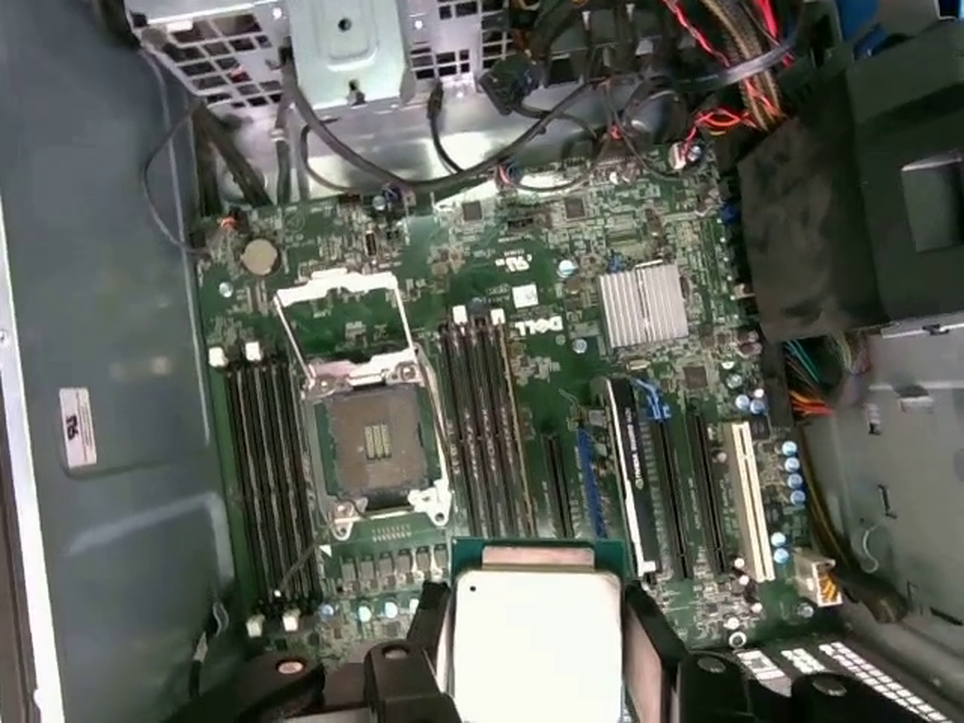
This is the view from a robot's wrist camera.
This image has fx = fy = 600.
Prompt: With respect to the finned heatsink at 643,306, what is the relative position of the cpu cover at 344,315 along the camera's left/right, up/down and forward/back axes? Give it in meters. A rough figure will do.
Response: left 0.17 m, down 0.00 m, forward 0.01 m

Prompt: Would the robot find the finned heatsink narrow enough for its fingers, which open to 0.06 m? (yes/no)
Response: yes

